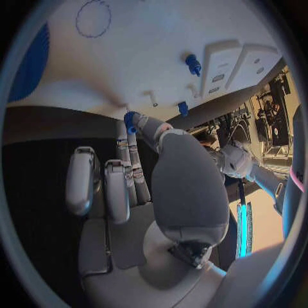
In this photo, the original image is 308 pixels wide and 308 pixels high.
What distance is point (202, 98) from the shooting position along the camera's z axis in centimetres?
17.2

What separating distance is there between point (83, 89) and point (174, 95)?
144mm

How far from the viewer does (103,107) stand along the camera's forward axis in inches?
4.34

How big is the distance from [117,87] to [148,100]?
0.061m

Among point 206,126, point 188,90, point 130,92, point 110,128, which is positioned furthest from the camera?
point 206,126

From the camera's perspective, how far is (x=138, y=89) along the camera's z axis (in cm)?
10.6

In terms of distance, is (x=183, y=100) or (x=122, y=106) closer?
(x=122, y=106)

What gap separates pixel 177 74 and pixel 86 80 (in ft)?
0.361

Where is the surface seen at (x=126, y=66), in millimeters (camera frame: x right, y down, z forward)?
(-25, -70, 68)

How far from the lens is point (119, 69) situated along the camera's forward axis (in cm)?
6.8

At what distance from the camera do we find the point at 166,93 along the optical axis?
13.3cm

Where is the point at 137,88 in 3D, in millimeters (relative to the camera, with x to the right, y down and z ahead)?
(-20, -71, 103)

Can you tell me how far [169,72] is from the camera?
9.1 centimetres

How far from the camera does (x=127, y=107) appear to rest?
13.6 centimetres

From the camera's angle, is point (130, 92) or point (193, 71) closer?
point (193, 71)

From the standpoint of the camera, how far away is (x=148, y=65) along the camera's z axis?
76 mm

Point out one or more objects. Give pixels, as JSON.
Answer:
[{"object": "board", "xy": [140, 52]}, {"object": "blue peg", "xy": [130, 120]}]
